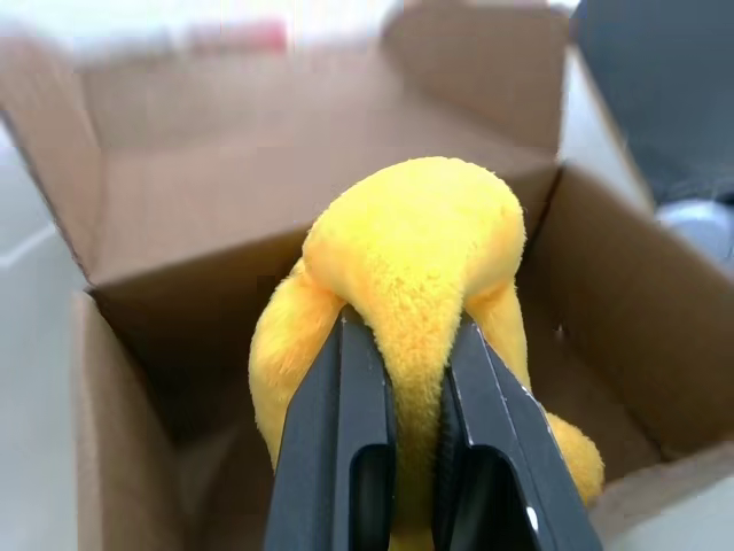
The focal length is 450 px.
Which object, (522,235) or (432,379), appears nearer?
(432,379)

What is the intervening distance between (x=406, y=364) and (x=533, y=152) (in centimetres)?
17.2

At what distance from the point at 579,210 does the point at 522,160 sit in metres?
0.033

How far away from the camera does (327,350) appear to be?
7.0 centimetres

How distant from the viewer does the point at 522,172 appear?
0.192 m

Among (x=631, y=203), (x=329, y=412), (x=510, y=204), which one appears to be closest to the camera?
(x=329, y=412)

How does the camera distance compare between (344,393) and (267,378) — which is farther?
(267,378)

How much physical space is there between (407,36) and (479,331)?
240 millimetres

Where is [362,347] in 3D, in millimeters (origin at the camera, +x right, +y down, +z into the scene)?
(-1, 11, 69)

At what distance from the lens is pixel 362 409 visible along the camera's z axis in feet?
0.199

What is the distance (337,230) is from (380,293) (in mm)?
21

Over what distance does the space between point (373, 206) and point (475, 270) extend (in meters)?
0.022

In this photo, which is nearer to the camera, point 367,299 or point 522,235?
point 367,299

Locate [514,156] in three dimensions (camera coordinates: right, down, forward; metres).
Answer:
(0.066, -0.054, 0.202)

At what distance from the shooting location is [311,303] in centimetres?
10.2

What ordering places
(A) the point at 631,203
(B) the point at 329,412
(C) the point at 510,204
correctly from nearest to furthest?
(B) the point at 329,412
(C) the point at 510,204
(A) the point at 631,203

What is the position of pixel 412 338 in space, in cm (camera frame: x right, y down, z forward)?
(0.7, 0.9, 6.8)

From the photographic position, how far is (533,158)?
0.200 meters

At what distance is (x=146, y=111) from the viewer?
0.217m

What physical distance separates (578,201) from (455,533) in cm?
16.3

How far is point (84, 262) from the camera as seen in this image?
126 millimetres

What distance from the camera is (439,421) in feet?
0.213

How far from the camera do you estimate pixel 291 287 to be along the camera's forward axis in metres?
0.111
